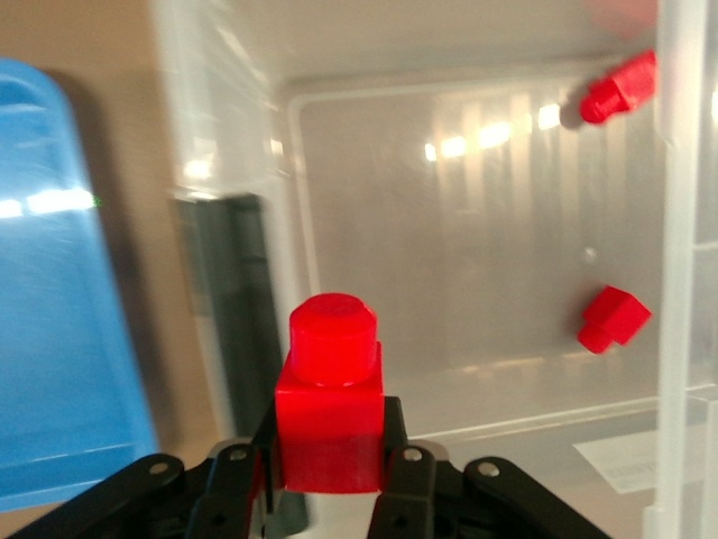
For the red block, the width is 0.031 metres.
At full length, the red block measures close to 0.061 metres.
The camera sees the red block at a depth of 0.123 metres.
